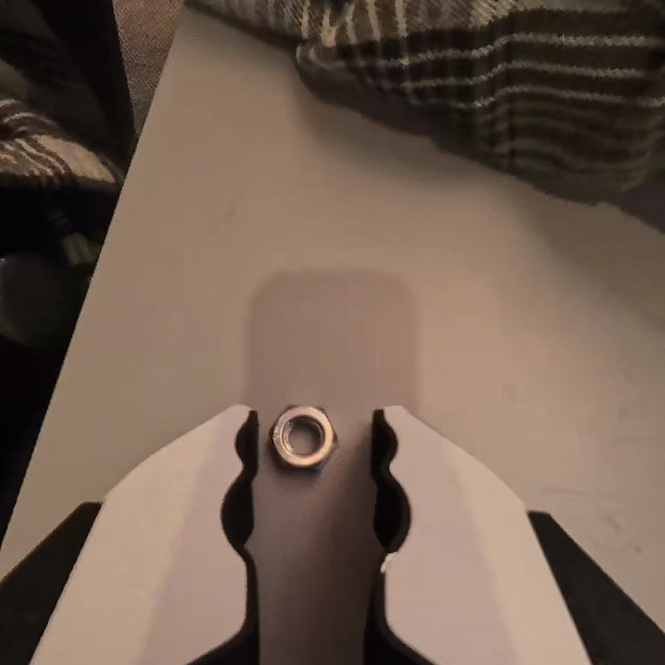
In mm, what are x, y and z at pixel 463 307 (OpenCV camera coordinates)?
(37, -4, 159)

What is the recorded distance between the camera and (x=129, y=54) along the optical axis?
0.312m

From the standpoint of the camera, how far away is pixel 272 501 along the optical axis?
0.142 metres

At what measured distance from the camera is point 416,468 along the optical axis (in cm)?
10.1

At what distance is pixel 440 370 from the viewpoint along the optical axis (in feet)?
0.502

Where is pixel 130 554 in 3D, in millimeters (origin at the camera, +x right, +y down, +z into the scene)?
(-31, 34, 76)

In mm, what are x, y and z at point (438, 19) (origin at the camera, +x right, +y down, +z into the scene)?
(24, -66, 140)

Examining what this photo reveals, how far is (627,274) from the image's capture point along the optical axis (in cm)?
16.0

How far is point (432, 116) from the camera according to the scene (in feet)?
0.589

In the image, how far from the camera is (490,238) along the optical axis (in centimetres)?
16.6

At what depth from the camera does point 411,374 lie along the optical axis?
153mm

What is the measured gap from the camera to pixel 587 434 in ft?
0.476
